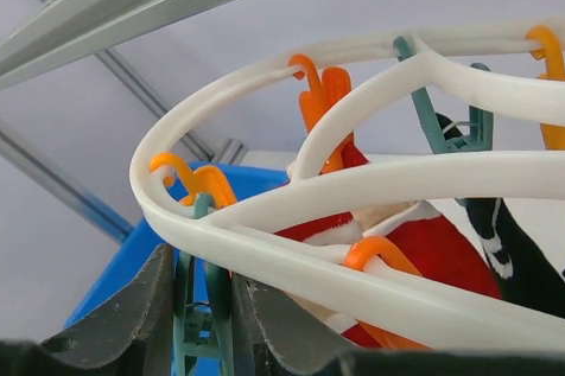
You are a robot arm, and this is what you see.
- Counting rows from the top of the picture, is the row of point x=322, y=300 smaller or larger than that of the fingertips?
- larger
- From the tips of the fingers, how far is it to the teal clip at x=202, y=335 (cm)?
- roughly 2.8 cm
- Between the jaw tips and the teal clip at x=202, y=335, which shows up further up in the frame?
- the jaw tips
